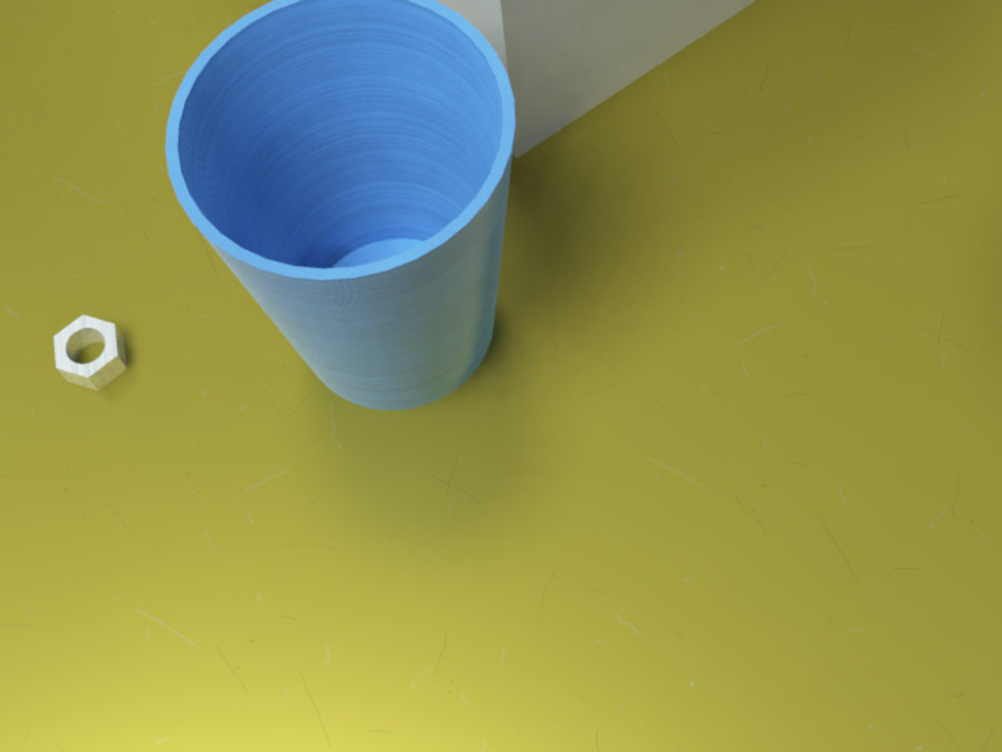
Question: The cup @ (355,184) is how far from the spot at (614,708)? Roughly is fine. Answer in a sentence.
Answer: That's roughly 7 inches.

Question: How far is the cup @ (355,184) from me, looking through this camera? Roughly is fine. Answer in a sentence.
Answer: I'd estimate 18 inches.

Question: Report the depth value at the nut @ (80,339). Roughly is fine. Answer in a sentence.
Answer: That's 18 inches.

